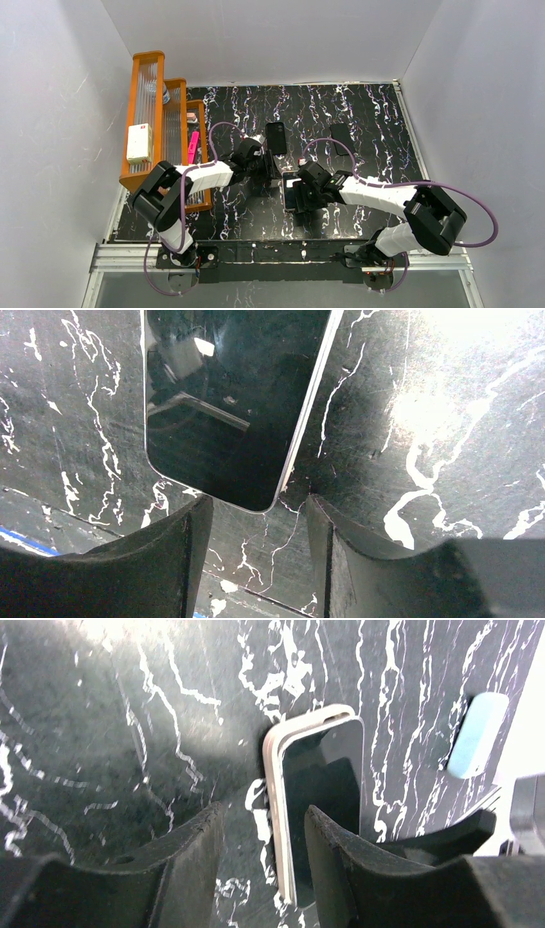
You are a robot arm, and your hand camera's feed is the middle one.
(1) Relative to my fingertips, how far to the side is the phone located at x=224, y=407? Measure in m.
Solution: left 0.012 metres
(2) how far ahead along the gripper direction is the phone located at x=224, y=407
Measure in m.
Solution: roughly 0.009 metres
